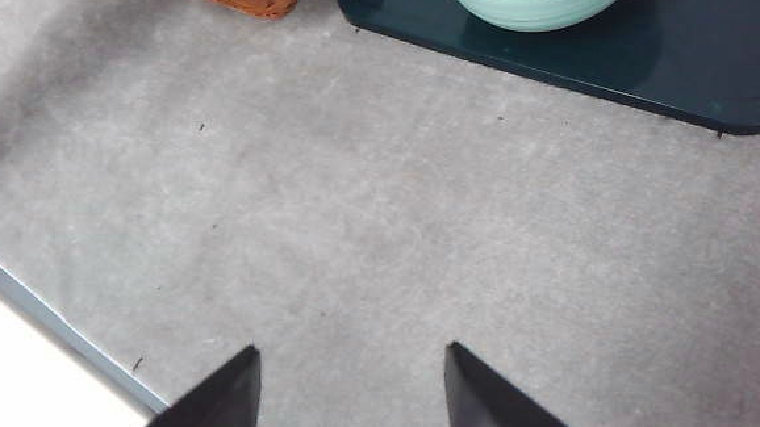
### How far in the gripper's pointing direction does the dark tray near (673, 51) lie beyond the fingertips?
approx. 20.6 centimeters

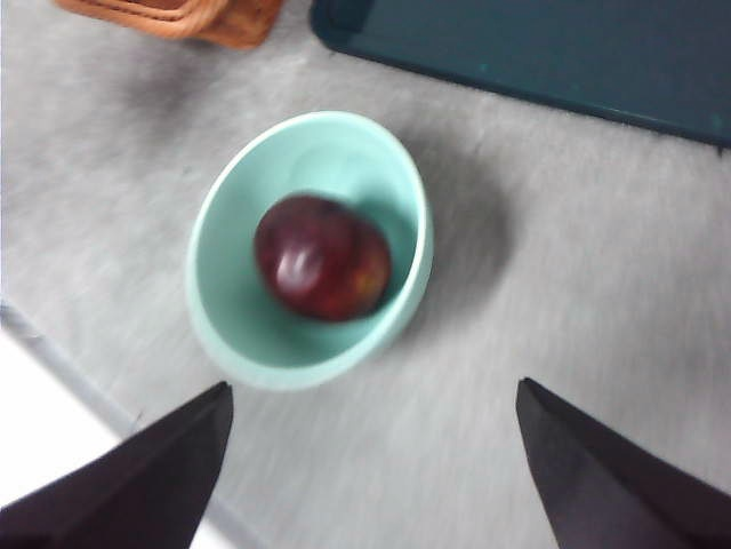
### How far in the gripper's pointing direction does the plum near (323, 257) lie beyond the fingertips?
approx. 9.9 centimeters

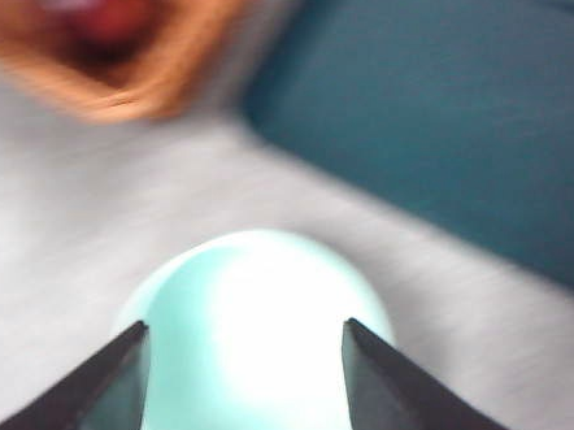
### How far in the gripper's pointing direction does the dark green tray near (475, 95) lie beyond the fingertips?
approx. 21.4 centimeters

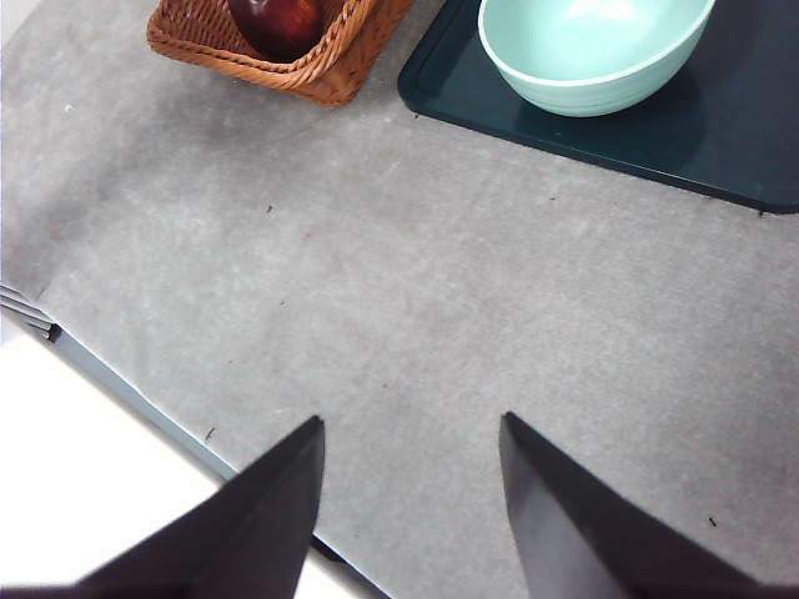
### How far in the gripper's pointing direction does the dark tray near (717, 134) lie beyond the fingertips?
approx. 20.7 centimeters

